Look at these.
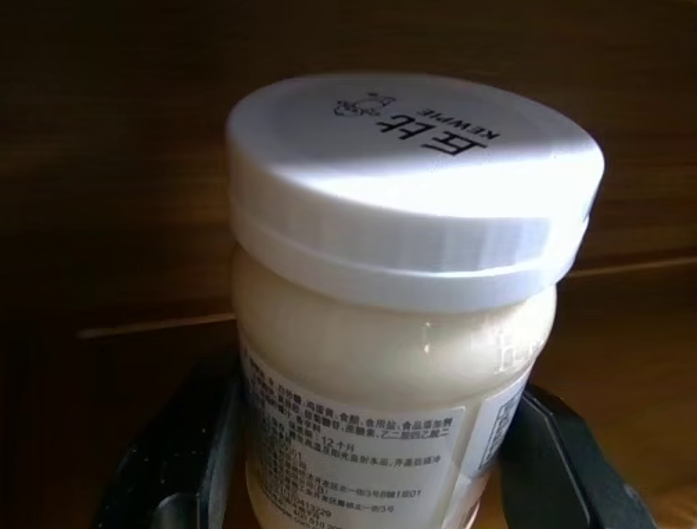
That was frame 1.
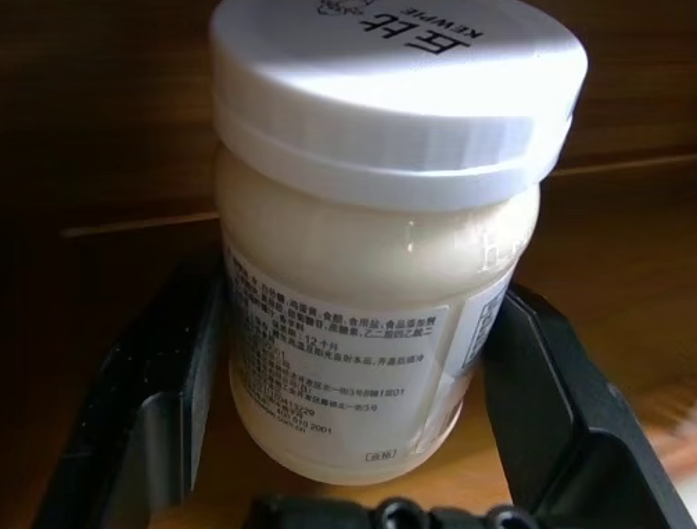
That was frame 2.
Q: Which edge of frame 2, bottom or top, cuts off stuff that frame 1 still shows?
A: Top.
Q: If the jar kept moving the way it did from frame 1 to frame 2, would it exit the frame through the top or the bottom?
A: The top.
